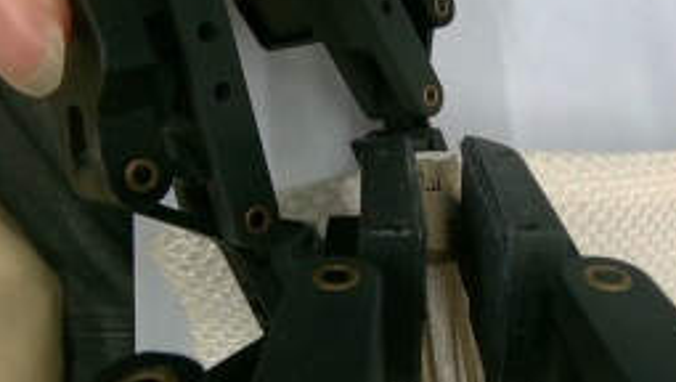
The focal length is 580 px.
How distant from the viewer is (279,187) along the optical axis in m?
0.18

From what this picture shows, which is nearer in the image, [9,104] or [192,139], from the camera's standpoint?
[192,139]

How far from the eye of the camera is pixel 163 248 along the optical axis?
173mm

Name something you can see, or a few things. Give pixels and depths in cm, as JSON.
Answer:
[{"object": "zipper tape", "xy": [444, 375], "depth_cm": 10.0}]

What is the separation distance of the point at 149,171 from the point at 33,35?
0.03 m

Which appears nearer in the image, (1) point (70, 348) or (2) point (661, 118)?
(2) point (661, 118)

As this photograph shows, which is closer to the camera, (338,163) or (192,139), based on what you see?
(192,139)

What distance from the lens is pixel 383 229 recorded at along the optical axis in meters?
0.08

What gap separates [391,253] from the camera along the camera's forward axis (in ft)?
0.25

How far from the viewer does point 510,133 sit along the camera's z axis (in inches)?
6.80

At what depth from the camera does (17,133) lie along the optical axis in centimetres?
26.0

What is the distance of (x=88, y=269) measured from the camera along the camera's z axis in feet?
0.90

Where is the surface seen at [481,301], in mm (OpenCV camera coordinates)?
(20, 15, 81)

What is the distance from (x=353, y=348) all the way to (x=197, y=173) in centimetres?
6.4

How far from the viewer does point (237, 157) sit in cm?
11.0

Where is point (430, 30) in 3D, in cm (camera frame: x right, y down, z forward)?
(2.5, -4.3, 15.1)

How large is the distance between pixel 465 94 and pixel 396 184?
9.9cm

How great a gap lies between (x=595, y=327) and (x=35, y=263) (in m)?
0.25
